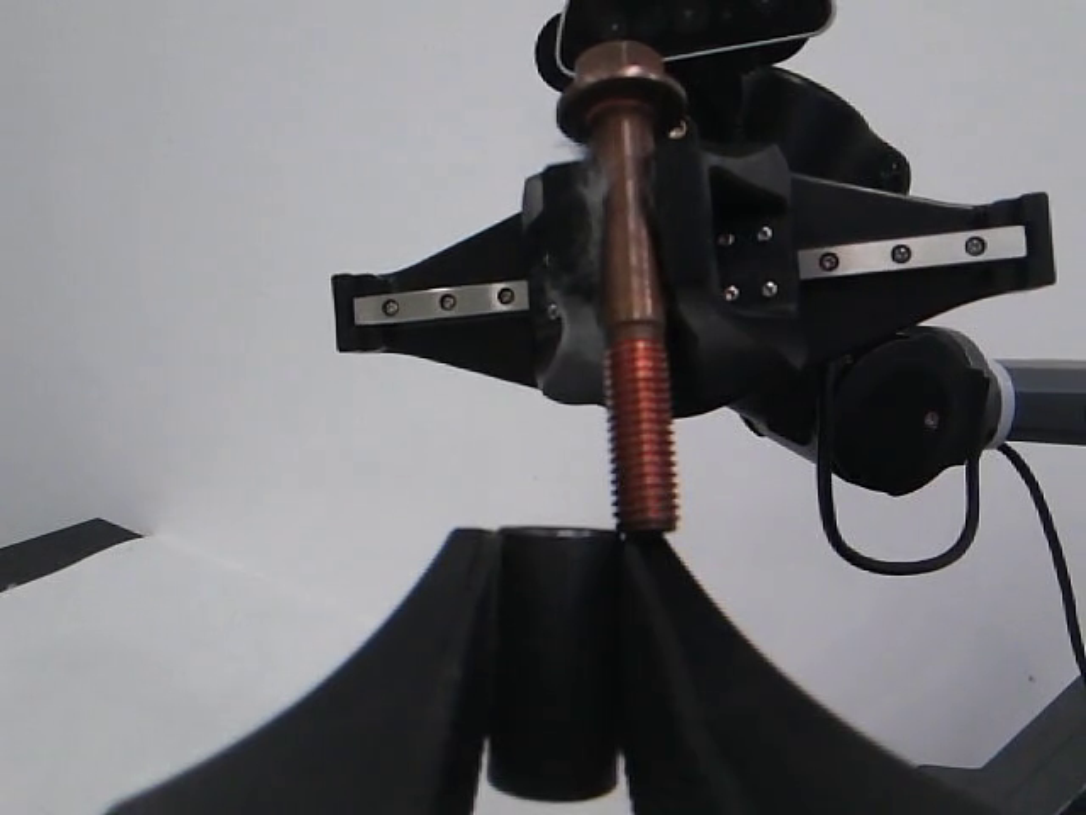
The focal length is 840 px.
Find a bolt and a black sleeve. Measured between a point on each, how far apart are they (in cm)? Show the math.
Bolt: pixel (632, 340), depth: about 12.2 cm
Black sleeve: pixel (555, 652), depth: about 10.2 cm
Difference in the image plane: about 4.0 cm
Depth difference = 12.2 - 10.2 = 2.0 cm
Total distance = sqrt(difference in the image plane^2 + depth difference^2) = sqrt(4.0^2 + 2.0^2) = 4.5 cm
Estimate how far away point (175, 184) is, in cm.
76.6
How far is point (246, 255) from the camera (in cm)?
75.9
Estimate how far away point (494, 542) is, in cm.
11.1
